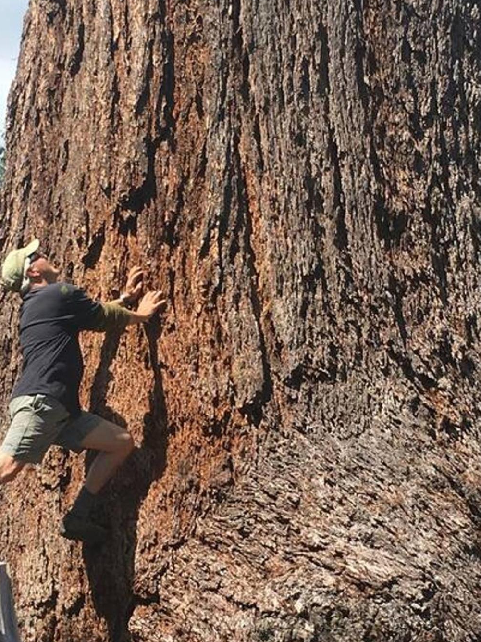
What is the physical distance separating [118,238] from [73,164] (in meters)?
0.50

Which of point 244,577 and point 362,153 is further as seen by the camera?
point 362,153

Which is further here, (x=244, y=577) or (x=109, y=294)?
(x=109, y=294)

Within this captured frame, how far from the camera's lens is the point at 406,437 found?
12.2 feet

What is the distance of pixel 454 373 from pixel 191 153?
1516mm

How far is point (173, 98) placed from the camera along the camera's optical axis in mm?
4364

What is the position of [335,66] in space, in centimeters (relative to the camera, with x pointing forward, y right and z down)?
(427, 43, -115)

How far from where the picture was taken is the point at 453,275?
410cm

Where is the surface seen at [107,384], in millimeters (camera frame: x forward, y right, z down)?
(4323, -612, 292)

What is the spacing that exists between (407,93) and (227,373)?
1.55m

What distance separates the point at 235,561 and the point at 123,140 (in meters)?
2.00

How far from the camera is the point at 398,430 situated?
12.3 feet

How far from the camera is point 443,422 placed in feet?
12.5

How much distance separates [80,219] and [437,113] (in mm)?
1735

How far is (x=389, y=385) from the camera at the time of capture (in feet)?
12.6

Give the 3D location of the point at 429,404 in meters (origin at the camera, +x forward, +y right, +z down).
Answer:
(3.84, 0.77, 0.34)

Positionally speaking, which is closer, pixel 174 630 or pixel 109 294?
pixel 174 630

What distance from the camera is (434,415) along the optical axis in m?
3.82

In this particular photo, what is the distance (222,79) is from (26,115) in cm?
125

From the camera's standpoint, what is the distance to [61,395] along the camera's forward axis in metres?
4.19

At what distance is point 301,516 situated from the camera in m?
3.54
